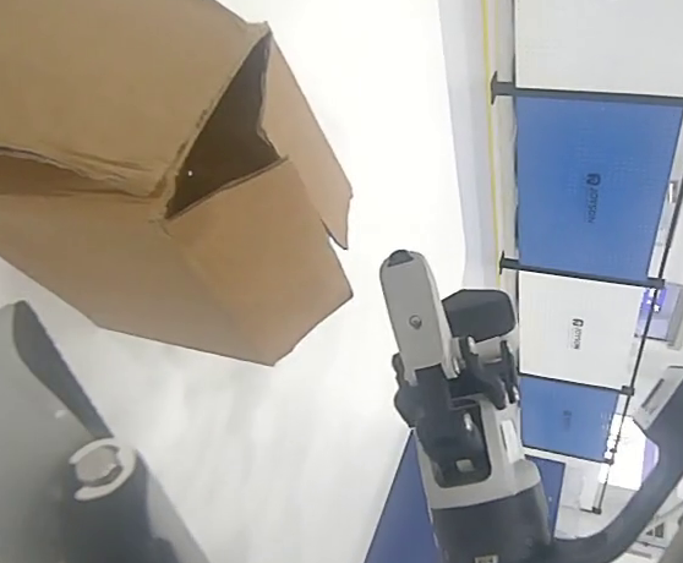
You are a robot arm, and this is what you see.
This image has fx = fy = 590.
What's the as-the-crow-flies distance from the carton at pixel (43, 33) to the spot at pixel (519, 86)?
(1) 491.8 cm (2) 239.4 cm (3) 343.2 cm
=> 3
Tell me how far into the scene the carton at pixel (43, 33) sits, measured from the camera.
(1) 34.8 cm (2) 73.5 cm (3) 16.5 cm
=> 3
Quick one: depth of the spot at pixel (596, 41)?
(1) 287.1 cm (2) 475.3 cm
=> 1
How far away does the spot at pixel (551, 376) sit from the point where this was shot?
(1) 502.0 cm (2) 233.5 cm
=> 1
